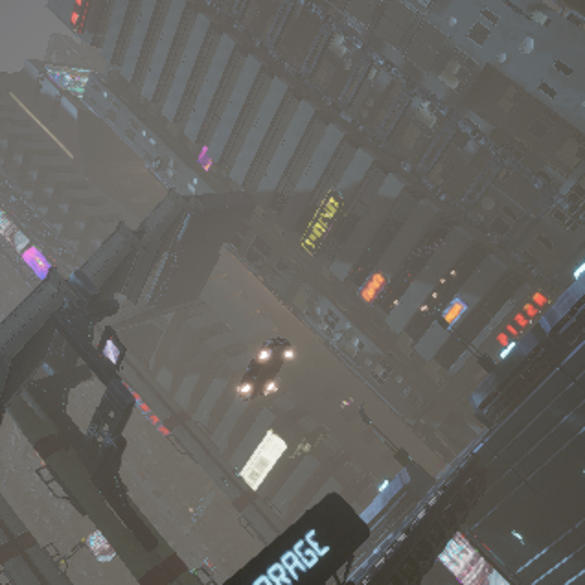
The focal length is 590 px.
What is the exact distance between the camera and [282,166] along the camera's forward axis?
1830 inches

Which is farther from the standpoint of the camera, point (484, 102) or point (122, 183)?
point (122, 183)

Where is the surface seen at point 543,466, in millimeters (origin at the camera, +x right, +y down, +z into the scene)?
(12751, 8827, 28189)

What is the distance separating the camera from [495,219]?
4006 centimetres

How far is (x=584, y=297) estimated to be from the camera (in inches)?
1027

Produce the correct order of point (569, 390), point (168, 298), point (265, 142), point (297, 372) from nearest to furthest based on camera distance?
point (569, 390) → point (265, 142) → point (168, 298) → point (297, 372)

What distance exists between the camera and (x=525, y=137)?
4193 cm

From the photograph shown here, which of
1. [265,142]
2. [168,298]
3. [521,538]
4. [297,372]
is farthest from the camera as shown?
[297,372]

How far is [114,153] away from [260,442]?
3975cm

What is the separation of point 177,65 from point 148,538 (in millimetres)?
38079

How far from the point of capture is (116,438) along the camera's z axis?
96.9 feet

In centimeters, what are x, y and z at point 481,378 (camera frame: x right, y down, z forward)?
(1436, 653, 4293)

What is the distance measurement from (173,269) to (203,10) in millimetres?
21543

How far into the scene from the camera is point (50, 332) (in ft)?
109

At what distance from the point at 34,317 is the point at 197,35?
94.3 feet

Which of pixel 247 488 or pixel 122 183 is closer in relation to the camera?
pixel 247 488

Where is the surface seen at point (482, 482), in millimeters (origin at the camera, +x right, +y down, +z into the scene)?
(10051, 10027, 29535)

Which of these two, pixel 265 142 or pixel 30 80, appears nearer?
pixel 265 142

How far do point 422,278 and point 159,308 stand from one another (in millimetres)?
23412

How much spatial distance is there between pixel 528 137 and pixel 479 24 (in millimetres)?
8643

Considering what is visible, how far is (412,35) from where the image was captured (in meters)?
41.1

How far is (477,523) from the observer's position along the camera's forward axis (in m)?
31.2

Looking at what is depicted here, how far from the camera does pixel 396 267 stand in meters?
42.0
